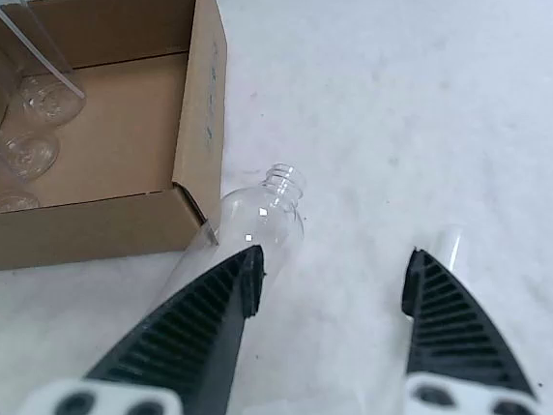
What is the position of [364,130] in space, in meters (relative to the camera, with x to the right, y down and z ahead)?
(0.049, -0.043, 0.240)

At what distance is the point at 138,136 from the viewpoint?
256mm

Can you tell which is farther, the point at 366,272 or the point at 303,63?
the point at 303,63

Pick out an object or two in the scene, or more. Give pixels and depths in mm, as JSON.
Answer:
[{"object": "worktop", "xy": [407, 83], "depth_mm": 251}, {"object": "uncapped bottle", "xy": [262, 221], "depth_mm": 219}]

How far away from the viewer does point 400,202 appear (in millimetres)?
214

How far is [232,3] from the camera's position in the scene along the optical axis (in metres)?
0.324

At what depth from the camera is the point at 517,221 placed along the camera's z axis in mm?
199

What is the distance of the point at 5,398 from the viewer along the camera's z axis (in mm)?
197

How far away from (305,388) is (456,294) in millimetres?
94

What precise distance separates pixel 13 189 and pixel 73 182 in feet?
0.108

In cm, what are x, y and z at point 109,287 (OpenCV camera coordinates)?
(-8.1, 3.9, 21.6)

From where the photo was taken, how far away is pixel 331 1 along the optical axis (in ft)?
0.991

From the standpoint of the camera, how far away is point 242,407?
178 mm

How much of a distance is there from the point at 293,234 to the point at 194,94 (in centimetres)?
8.1

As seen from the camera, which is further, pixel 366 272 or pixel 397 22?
pixel 397 22

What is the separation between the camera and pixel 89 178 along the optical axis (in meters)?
0.248
